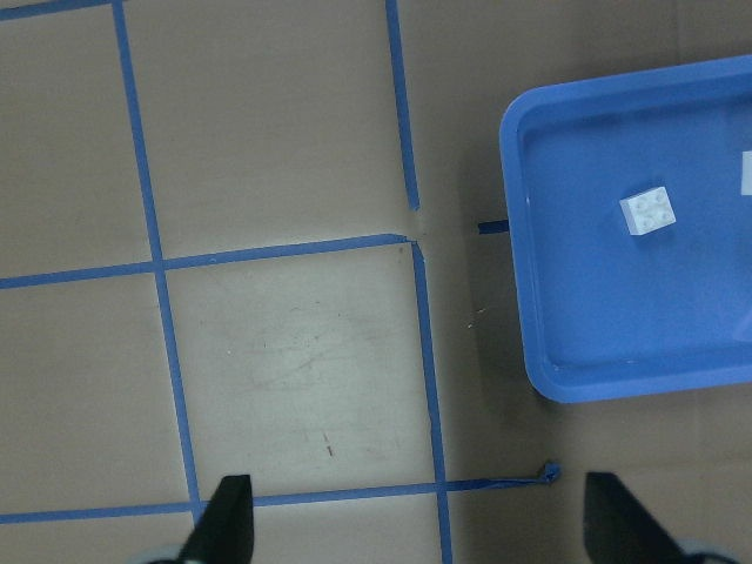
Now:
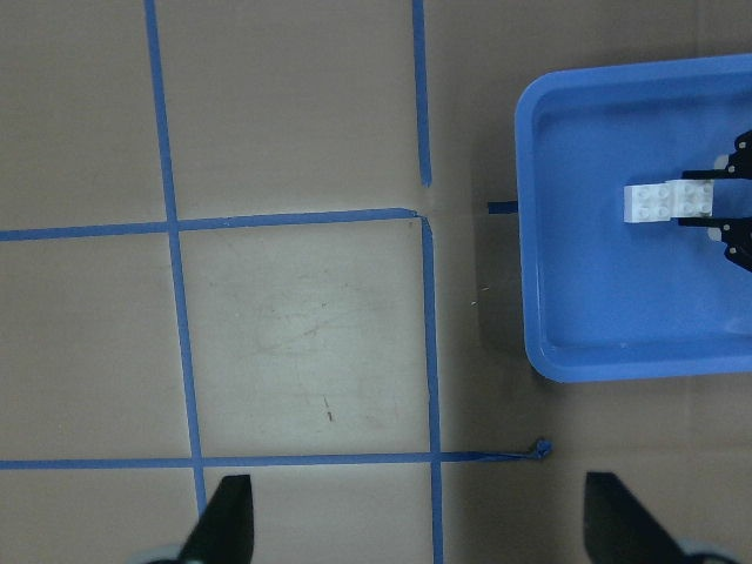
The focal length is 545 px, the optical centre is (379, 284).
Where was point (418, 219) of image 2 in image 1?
[408, 243]
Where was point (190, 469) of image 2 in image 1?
[189, 513]
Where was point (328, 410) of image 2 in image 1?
[327, 445]
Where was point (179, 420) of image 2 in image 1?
[175, 463]
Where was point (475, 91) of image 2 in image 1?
[458, 111]
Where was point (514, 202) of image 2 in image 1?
[504, 221]
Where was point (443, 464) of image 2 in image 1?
[450, 494]
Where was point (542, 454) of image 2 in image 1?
[550, 477]
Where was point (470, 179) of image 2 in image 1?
[459, 200]
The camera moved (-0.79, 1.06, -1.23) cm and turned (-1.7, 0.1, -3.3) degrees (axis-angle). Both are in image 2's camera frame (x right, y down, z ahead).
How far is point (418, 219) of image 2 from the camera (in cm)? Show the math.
In image 1: (408, 243)
Lens distortion: small
With the camera's turn undone = (408, 243) rotated by (1.7, -0.1, 3.3) degrees = (410, 228)
Disparity in y = 228 - 219 = 9 px, too small to triangulate
Depth ≈ 50.3 cm
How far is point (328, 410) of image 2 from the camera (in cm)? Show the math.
In image 1: (327, 445)
Lens distortion: small
With the camera's turn undone = (327, 445) rotated by (1.7, -0.1, 3.3) degrees = (318, 424)
Disparity in y = 424 - 410 = 14 px
Pixels from centre = 424 - 284 = 140 px
Depth = (focal length · move down - pixels from centre · move ahead) / disparity = (545 · 1.06 - 140 · (-1.23)) / 14 = (577.7 - (-172.2)) / 14 = 749.9 / 14 = 53.6 cm
